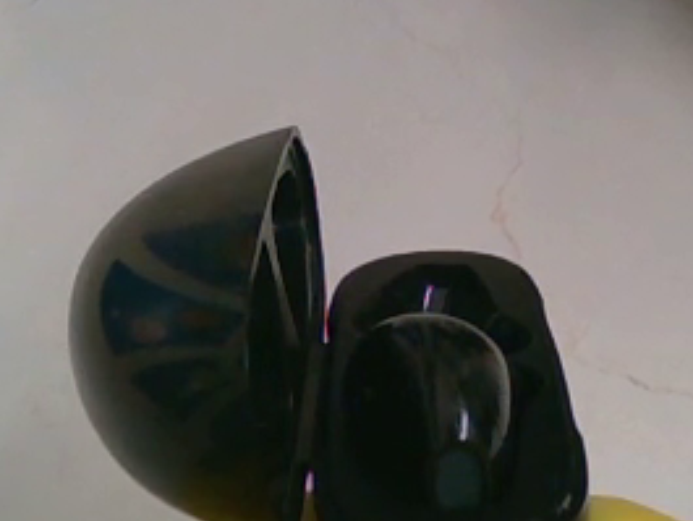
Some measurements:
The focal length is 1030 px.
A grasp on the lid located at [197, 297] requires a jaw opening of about 2.0 centimetres.
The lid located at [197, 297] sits 7.6 centimetres from the camera.
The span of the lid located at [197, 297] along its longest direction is 3.0 centimetres.
